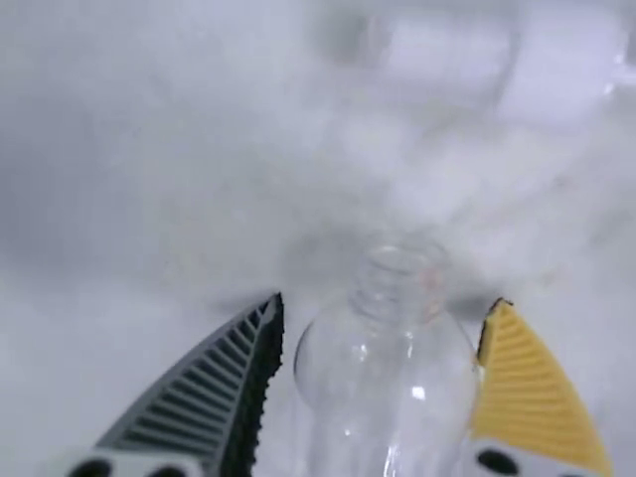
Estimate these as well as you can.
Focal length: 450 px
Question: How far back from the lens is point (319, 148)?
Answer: Roughly 4.3 inches.

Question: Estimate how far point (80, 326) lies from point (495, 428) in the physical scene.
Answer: About 4.6 inches apart.

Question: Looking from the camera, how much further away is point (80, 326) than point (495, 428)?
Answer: That's about 2.0 inches.

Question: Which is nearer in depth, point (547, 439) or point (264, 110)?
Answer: Point (547, 439) is nearer the lens.

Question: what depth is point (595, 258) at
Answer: Maybe 4.8 inches.

